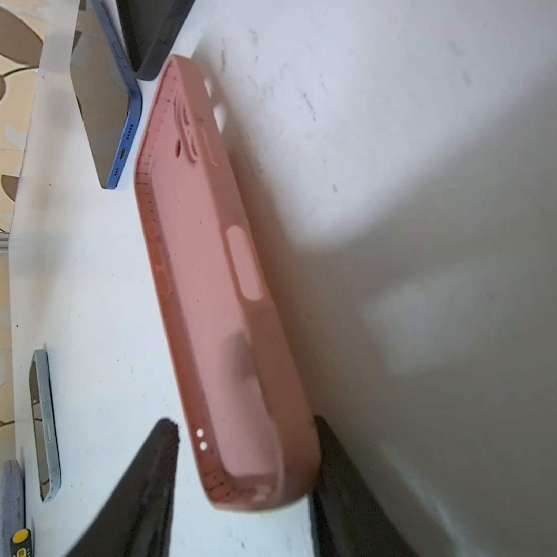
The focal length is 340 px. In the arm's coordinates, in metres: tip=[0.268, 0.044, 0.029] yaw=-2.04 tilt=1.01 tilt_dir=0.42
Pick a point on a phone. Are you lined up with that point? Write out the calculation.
Phone: at (44, 430)
Going straight down, the gripper lands at: (289, 416)
Offset right in the image ≈ -0.363 m
Offset up in the image ≈ -0.114 m
Image right, in the arm's axes = (cos(yaw), sin(yaw)) = (cos(-2.04), sin(-2.04)) = (-0.452, -0.892)
Image up, in the arm's axes = (-sin(yaw), cos(yaw)) = (0.892, -0.452)
Move = offset right × image right + offset up × image up = -0.363 × (-0.452, -0.892) + (-0.114) × (0.892, -0.452) = (0.062, 0.375) m
Goal = tip + move = (0.268, 0.044) + (0.062, 0.375) = (0.330, 0.419) m
Length of the move = √(0.062² + 0.375²) = 0.380 m
Lined up (within 0.02 m)? 0.380 ≥ 0.02, so no
